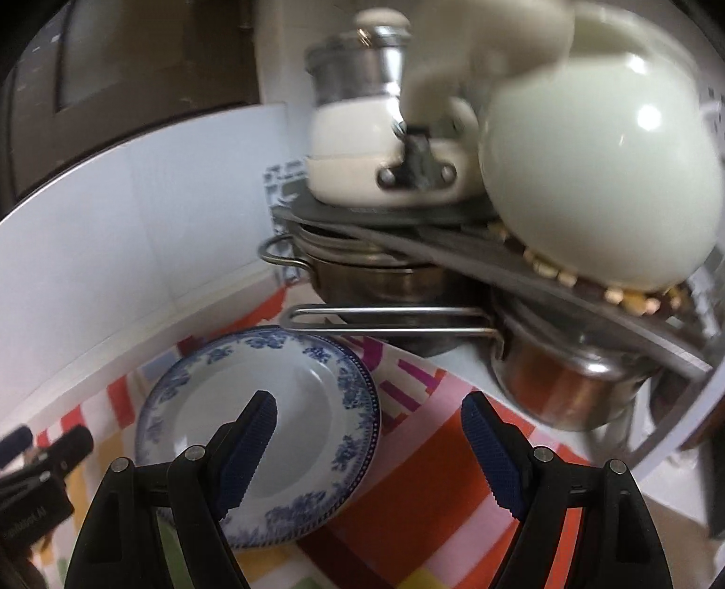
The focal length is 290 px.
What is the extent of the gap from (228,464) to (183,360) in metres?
0.24

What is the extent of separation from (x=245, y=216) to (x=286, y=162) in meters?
0.08

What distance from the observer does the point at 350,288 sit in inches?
9.33

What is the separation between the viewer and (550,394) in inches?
6.30

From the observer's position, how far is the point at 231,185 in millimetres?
281

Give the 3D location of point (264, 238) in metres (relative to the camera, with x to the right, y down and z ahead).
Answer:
(-0.119, -0.070, 0.335)

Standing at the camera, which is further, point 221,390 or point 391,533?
point 221,390

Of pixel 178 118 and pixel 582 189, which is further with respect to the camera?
pixel 178 118

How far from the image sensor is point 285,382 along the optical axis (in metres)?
0.24

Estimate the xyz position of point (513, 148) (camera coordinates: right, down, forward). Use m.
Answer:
(0.064, -0.064, 0.101)

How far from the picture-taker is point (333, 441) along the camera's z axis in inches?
7.16

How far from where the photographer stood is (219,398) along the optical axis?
22.3 centimetres

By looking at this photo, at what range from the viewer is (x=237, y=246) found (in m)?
0.31

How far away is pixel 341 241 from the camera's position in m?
0.22

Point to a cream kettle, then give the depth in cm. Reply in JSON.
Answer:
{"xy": [595, 178], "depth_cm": 7.7}

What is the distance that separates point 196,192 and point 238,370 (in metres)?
0.19

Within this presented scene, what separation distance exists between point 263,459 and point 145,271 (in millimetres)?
225

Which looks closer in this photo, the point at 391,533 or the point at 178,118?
the point at 391,533
